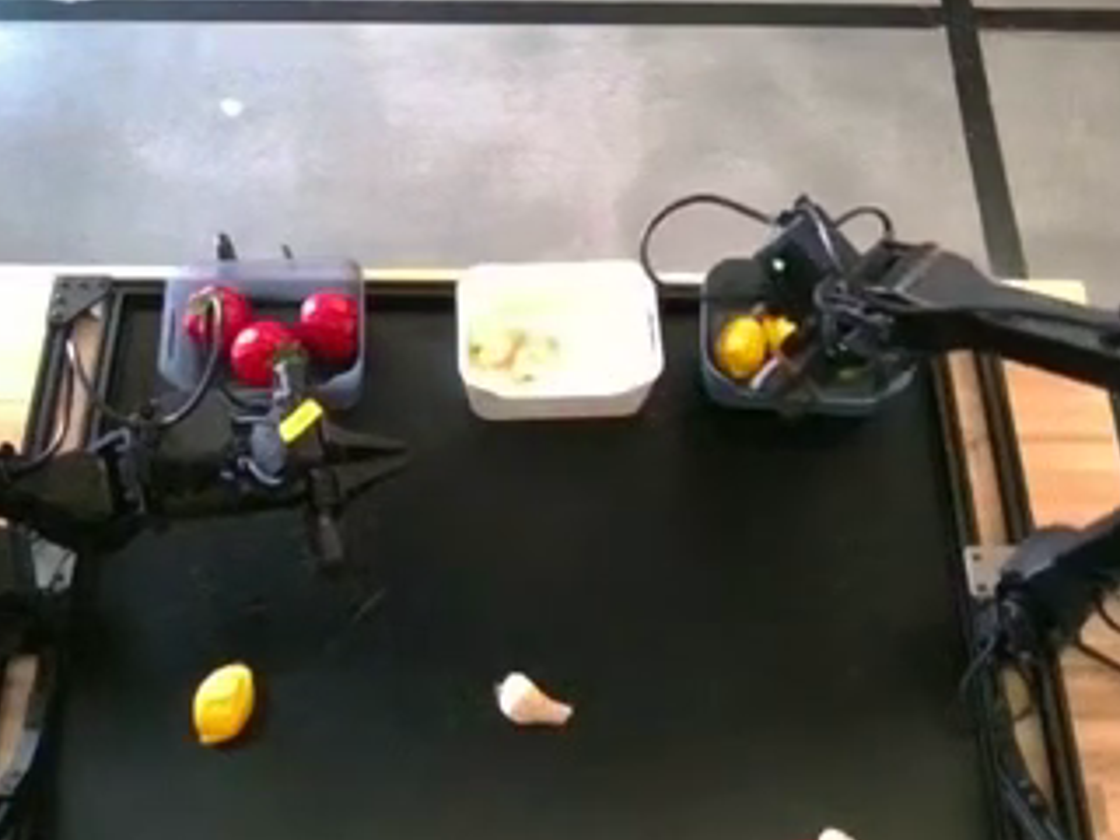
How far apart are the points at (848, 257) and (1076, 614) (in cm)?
37.7
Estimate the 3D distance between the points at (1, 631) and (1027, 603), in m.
0.859
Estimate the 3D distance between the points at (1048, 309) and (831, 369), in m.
0.261
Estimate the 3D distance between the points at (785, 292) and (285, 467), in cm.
45.6
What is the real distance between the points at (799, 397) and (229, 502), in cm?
50.4
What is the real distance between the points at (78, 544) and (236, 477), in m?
0.130
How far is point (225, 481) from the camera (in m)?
0.887
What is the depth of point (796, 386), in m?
0.997
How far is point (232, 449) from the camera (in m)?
0.896
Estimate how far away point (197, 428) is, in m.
0.819
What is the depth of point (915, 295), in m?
0.802
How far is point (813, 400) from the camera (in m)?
0.998
